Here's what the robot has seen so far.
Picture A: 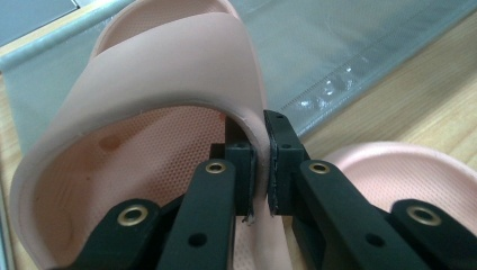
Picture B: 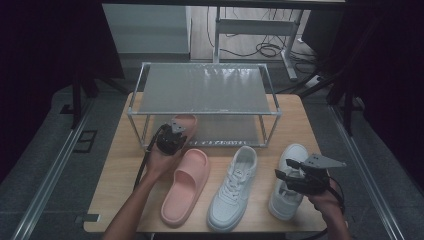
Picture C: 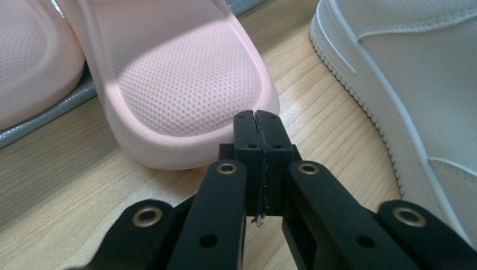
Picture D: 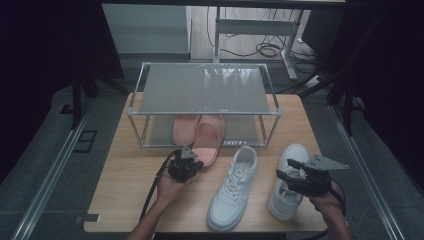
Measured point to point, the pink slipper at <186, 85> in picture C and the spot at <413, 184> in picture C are 13.3 centimetres apart.
